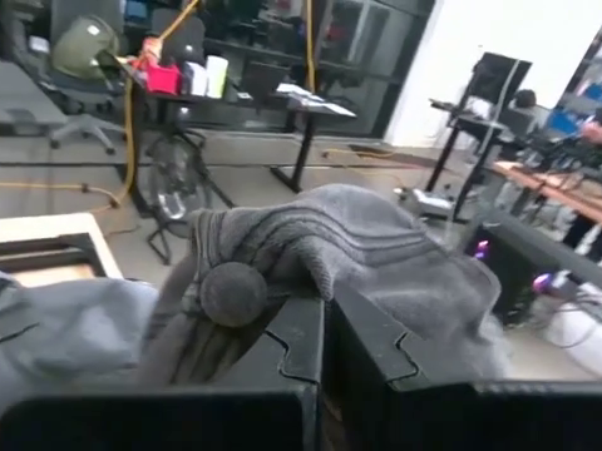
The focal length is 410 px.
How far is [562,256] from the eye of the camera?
2.501 metres

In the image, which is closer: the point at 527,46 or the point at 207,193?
the point at 207,193

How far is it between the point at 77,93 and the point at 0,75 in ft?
7.150

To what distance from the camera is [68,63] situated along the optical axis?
2828 millimetres

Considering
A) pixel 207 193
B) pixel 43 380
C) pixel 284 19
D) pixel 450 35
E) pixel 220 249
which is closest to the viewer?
pixel 220 249

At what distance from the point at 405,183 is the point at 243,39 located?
86.57 inches

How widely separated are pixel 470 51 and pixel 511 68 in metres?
1.632

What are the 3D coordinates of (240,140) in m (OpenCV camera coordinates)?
(-0.638, -0.887, 4.225)

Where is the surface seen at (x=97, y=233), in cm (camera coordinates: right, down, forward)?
(-43.0, 1.7, 83.7)

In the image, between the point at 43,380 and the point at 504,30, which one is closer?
the point at 43,380

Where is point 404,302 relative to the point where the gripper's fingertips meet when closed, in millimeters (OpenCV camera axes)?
(22, 3, 6)

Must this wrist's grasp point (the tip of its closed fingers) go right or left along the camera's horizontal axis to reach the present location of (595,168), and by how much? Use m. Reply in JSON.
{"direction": "right", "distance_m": 1.782}

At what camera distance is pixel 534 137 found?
10.228 ft

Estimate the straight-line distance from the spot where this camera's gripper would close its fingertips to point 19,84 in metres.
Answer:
1.342

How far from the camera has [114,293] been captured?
391 millimetres

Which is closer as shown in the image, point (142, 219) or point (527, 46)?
point (142, 219)

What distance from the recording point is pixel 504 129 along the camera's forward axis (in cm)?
327.6

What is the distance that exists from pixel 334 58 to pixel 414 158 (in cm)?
166.1

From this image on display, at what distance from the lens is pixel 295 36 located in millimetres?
3926

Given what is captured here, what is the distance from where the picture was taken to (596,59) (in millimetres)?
3373

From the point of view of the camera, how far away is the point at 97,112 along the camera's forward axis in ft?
11.271

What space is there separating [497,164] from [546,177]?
32.5 cm

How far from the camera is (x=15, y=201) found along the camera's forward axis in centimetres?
232.4

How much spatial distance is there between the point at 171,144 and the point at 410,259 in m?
2.453

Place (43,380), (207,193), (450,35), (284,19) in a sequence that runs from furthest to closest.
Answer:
1. (450,35)
2. (284,19)
3. (207,193)
4. (43,380)

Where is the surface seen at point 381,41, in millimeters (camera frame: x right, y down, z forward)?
(976, -2223, 4901)

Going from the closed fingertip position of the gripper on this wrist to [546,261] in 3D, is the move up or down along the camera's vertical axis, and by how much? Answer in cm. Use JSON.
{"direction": "down", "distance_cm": 19.6}
